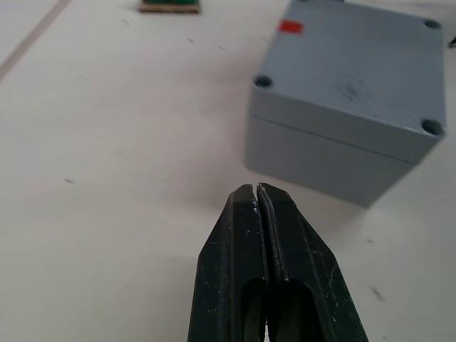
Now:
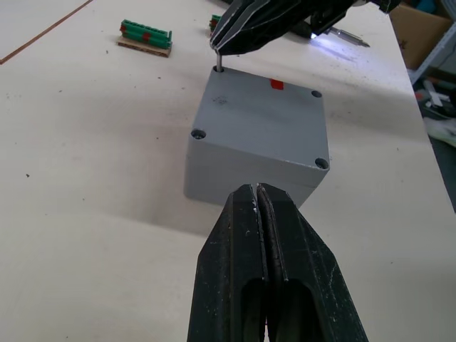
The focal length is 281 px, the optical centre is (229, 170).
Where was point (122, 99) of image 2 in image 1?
[156, 72]
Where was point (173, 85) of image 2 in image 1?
[210, 46]
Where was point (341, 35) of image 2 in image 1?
out of view
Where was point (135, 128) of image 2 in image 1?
[179, 103]
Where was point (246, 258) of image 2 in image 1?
on the gripper
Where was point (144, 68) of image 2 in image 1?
[173, 31]
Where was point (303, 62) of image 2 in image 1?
out of view
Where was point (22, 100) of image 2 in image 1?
[49, 93]
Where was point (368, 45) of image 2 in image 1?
out of view
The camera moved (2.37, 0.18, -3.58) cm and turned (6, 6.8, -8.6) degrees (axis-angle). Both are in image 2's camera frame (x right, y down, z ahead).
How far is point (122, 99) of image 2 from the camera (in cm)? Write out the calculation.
Match in image 1: (156, 72)
Lens distortion: small
With the camera's turn undone = (156, 72) rotated by (-6, -6.8, 8.6) degrees = (136, 89)
Shift in x = 136 - 122 = 14 px
Pixels from centre = 136 - 229 = -93 px
Depth = (focal length · move right - pixels from centre · move ahead) / shift = (281 · 2.37 - (-93) · (-3.58)) / 14 = (665.97 - 332.94) / 14 = 333.03 / 14 = 23.8 cm
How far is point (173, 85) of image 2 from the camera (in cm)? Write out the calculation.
Match in image 1: (210, 46)
Lens distortion: small
With the camera's turn undone = (210, 46) rotated by (-6, -6.8, 8.6) degrees = (194, 75)
Shift in x = 194 - 173 = 21 px
Pixels from centre = 194 - 229 = -35 px
Depth = (focal length · move right - pixels from centre · move ahead) / shift = (281 · 2.37 - (-35) · (-3.58)) / 21 = (665.97 - 125.3) / 21 = 540.67 / 21 = 25.7 cm
